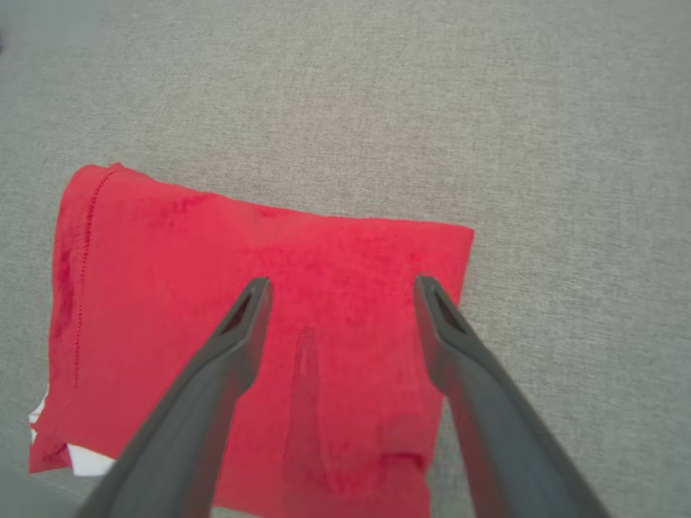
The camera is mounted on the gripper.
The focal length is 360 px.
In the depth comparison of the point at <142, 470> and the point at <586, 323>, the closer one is the point at <142, 470>.
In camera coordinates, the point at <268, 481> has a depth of 161mm.
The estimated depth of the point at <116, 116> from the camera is 251mm.
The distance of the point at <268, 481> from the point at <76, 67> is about 346mm.
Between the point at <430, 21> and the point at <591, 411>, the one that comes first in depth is the point at <591, 411>.
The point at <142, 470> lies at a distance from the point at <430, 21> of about 288mm.
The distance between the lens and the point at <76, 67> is 279mm.
